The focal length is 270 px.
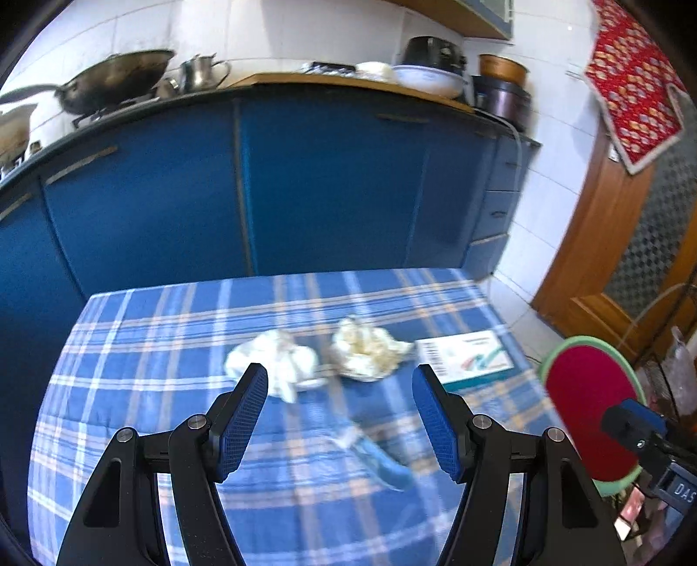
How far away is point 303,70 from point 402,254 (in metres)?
0.604

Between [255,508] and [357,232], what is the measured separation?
2.008 ft

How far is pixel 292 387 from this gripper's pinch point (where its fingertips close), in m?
0.065

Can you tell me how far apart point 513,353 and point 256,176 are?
0.484m

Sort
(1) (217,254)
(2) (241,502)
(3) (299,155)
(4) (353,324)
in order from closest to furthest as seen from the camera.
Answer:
(2) (241,502) → (4) (353,324) → (3) (299,155) → (1) (217,254)

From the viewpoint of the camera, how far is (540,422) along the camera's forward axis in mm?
184

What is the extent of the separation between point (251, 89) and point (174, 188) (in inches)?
8.28

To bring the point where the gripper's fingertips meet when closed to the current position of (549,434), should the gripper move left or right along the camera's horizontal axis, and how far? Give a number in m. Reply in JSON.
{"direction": "right", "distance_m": 0.067}

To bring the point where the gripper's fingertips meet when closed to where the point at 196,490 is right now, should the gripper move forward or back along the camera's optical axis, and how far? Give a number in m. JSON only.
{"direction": "back", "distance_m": 0.086}

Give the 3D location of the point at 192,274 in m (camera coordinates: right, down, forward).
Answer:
(-0.304, -0.047, 0.483)

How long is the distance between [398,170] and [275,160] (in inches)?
12.30

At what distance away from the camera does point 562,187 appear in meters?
0.834

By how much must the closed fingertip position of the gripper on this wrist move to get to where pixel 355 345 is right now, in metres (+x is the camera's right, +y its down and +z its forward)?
(0.010, 0.001, 0.069)

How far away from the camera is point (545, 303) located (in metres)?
1.054

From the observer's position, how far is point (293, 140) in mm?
428

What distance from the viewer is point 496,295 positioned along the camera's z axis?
1219 mm

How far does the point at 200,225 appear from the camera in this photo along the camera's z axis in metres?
0.435

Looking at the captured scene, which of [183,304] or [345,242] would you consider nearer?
[183,304]

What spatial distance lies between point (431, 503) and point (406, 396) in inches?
3.76

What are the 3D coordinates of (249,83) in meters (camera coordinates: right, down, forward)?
(-0.145, -0.334, 0.302)

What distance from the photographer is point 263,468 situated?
160 mm

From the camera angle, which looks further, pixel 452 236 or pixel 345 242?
pixel 452 236

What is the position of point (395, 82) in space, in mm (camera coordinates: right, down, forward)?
(148, -604, 569)

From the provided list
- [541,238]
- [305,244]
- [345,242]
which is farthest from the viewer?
[541,238]

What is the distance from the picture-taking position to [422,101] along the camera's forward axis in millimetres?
489

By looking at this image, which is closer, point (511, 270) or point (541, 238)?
point (541, 238)

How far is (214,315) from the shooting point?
271 millimetres
